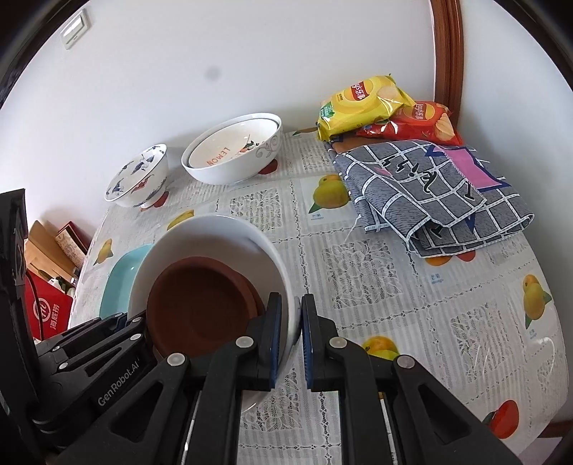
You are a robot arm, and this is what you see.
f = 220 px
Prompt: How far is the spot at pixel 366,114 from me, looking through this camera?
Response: around 30.8 centimetres

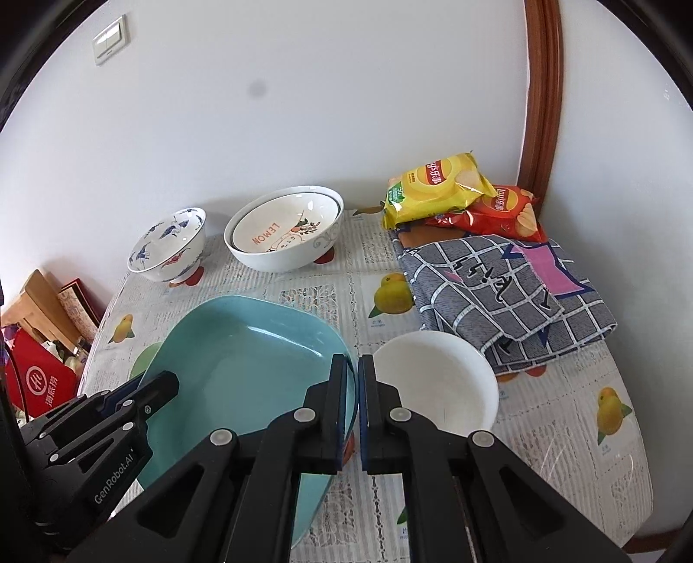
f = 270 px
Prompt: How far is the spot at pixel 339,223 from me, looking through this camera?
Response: around 37.6 centimetres

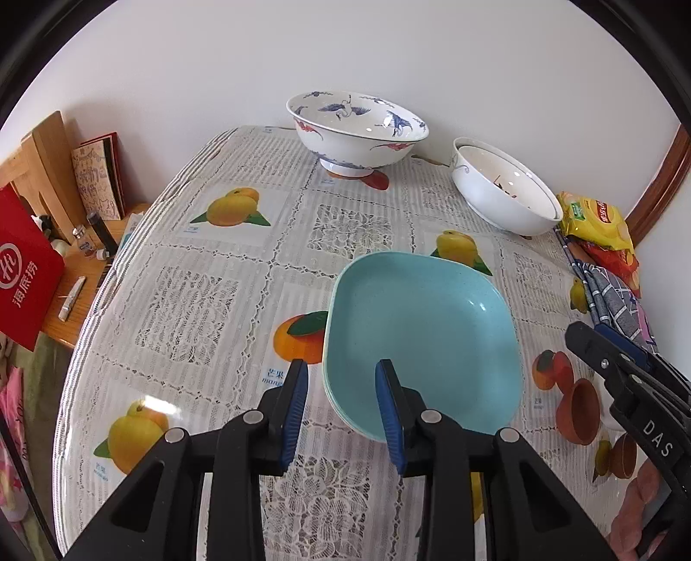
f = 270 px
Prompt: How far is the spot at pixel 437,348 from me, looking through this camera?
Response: around 20.0 centimetres

